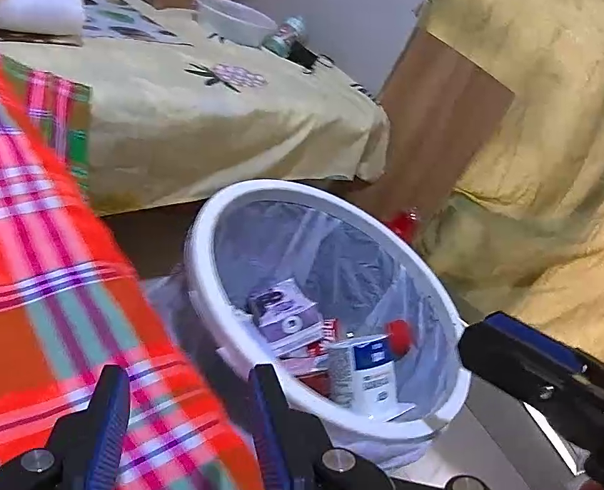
Operator: is point (151, 474) behind point (121, 300) depth-wise
Robot: no
Operator: please estimate depth for point (253, 329)
Robot: It's 36.6 cm away.
Operator: Depth to point (237, 299), please.
Robot: It's about 40.8 cm away.
Operator: Less than 40 cm between the lens and point (496, 92)?
Robot: no
